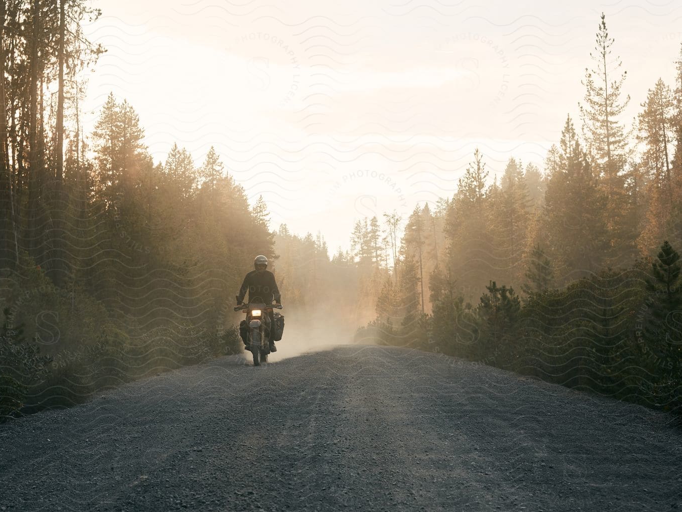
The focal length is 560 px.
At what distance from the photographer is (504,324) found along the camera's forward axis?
1545 cm

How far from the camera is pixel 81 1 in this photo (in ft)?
78.7

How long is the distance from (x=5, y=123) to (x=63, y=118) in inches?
194

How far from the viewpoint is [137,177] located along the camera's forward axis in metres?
39.8

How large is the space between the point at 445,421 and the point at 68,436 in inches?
168

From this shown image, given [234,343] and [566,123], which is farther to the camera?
[566,123]

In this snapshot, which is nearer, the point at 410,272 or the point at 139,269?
the point at 139,269

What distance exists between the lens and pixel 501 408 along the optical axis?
294 inches

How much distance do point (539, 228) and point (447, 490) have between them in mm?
55568

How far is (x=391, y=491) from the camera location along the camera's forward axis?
4.14 metres

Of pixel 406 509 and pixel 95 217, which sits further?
pixel 95 217

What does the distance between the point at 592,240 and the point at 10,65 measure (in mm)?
36161

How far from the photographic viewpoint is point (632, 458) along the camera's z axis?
199 inches

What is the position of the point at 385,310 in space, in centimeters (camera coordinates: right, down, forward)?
(582, 726, 7490)

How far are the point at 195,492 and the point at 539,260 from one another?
1436 inches

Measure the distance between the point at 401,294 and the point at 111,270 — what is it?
173 ft

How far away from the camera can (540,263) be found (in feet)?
120

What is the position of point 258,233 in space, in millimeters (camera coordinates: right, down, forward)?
(-8018, -2104, 54180)

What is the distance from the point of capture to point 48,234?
2292cm

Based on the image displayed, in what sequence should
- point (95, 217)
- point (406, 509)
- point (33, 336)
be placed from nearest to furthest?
point (406, 509), point (33, 336), point (95, 217)

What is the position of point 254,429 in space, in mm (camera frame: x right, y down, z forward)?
(-950, 1906, 6115)

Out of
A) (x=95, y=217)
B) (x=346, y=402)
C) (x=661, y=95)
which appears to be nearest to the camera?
(x=346, y=402)

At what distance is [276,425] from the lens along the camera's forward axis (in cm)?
630
